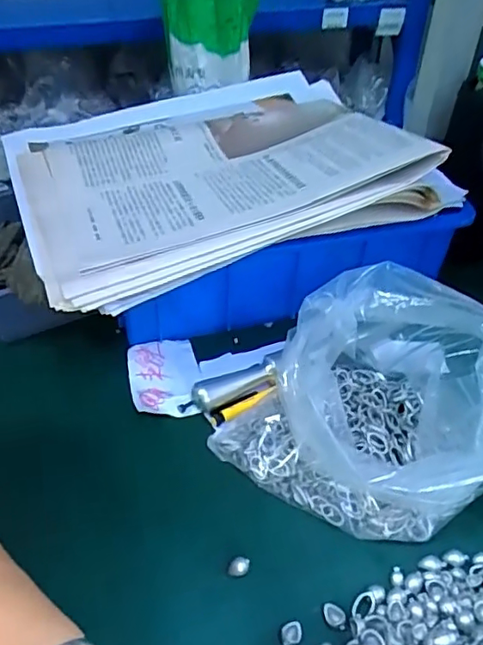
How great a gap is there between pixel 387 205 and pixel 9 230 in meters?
0.286

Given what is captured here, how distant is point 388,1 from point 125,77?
2.492 ft

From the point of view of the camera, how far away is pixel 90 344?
446 millimetres

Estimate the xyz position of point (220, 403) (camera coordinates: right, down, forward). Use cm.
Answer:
(-1.5, 5.6, 39.3)

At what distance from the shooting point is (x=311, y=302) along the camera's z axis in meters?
0.366

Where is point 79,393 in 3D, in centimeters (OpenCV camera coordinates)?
(-11.5, 5.1, 40.3)

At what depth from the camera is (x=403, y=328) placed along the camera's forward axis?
0.388 m

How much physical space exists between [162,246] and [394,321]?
0.530 feet

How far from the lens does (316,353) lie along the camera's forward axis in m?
0.385

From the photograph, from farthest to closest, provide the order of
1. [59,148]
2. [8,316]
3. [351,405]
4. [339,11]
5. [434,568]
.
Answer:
[339,11] > [59,148] > [8,316] > [351,405] > [434,568]

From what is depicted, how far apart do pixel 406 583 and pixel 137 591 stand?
0.481 ft

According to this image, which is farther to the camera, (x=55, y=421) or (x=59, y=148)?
(x=59, y=148)

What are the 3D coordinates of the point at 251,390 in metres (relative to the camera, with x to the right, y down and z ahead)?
(0.007, 0.048, 0.404)

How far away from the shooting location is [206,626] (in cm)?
29.5

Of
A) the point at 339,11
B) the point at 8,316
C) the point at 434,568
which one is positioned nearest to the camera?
the point at 434,568

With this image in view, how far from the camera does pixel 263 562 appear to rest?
1.068 ft

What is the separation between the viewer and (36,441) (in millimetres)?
365

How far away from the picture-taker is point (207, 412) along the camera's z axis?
39.2cm

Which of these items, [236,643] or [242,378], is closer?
[236,643]

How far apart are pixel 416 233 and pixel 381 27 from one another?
1399 mm

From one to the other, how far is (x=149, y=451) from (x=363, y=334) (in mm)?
166

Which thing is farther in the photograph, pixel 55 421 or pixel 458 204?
pixel 458 204

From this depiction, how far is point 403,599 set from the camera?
30.7cm
